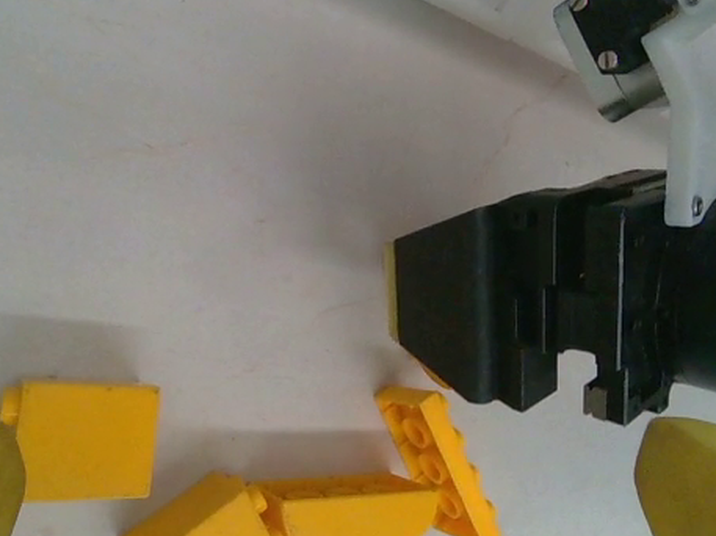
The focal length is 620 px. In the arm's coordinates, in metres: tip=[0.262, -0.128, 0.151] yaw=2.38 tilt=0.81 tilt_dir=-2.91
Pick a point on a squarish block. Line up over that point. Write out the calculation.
Squarish block: at (85, 434)
Spot straight below the gripper: (152, 405)
Gap right in the image ≈ -0.019 m
Gap up in the image ≈ -0.008 m
Image right, in the arm's axes = (cos(yaw), sin(yaw)) = (cos(2.38), sin(2.38)) = (-0.724, 0.690)
Image up, in the arm's axes = (-sin(yaw), cos(yaw)) = (-0.690, -0.724)
Move = gap right · image right + gap up · image up = -0.019 · (-0.724, 0.690) + (-0.008) · (-0.690, -0.724) = (0.019, -0.007) m
New position = tip + move = (0.262, -0.128) + (0.019, -0.007) = (0.281, -0.135) m
Length of the move = √(0.019² + (-0.007)²) = 0.02025 m
Already lined up (within 0.02 m)? 0.02025 ≥ 0.02, so no
